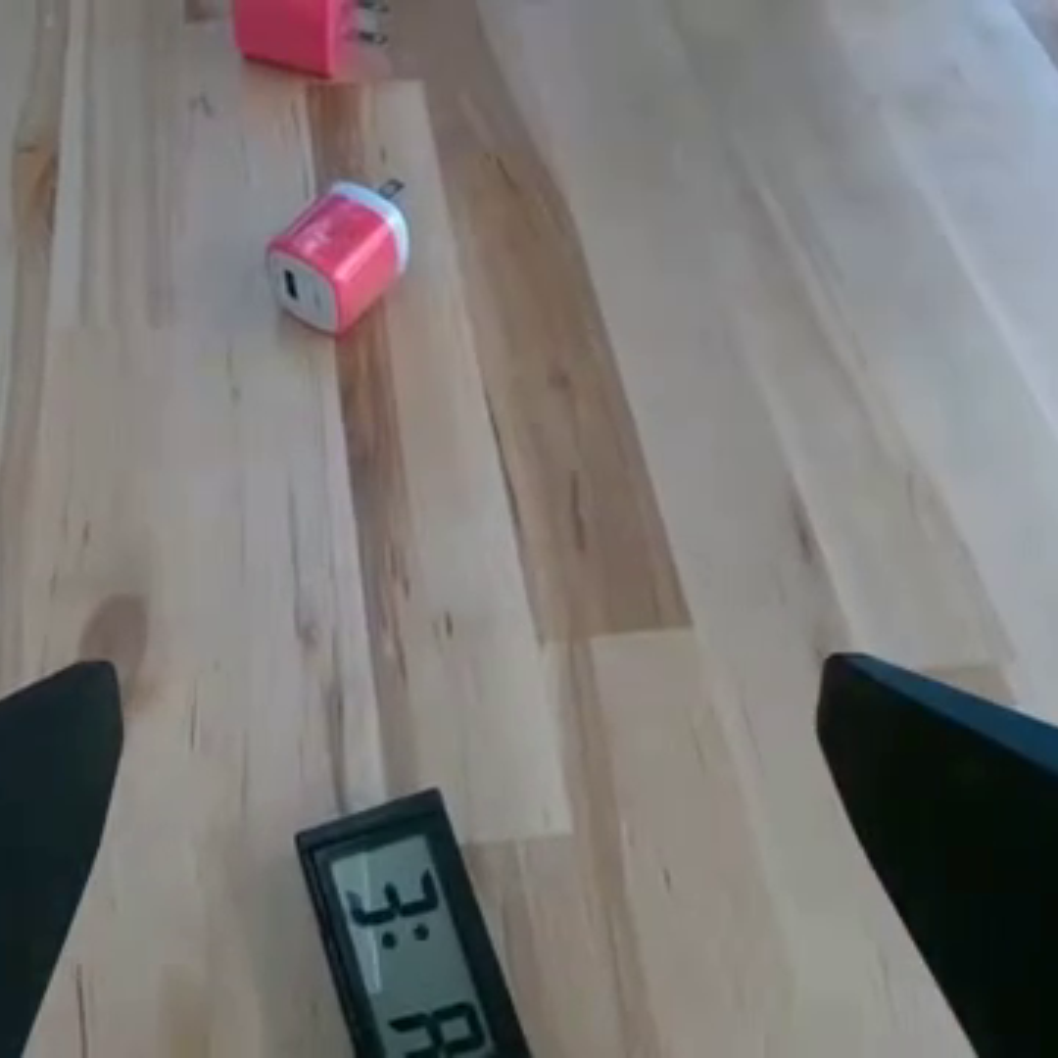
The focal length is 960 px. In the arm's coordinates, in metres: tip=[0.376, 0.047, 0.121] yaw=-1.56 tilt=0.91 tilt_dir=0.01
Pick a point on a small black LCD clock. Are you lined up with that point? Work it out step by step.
Small black LCD clock: pixel (424, 997)
Where the gripper would land if lowered vertically: (447, 893)
Offset right in the image ≈ -0.005 m
Offset up in the image ≈ -0.021 m
Image right, in the arm's axes = (cos(yaw), sin(yaw)) = (cos(-1.56), sin(-1.56)) = (0.011, -1.000)
Image up, in the arm's axes = (-sin(yaw), cos(yaw)) = (1.000, 0.011)
Move = offset right × image right + offset up × image up = -0.005 × (0.011, -1.000) + (-0.021) × (1.000, 0.011) = (-0.021, 0.005) m
Target = tip + move = (0.376, 0.047) + (-0.021, 0.005) = (0.355, 0.052) m
Distance to move = √((-0.021)² + 0.005²) = 0.022 m
Lined up (within 0.02 m)? 0.022 ≥ 0.02, so no
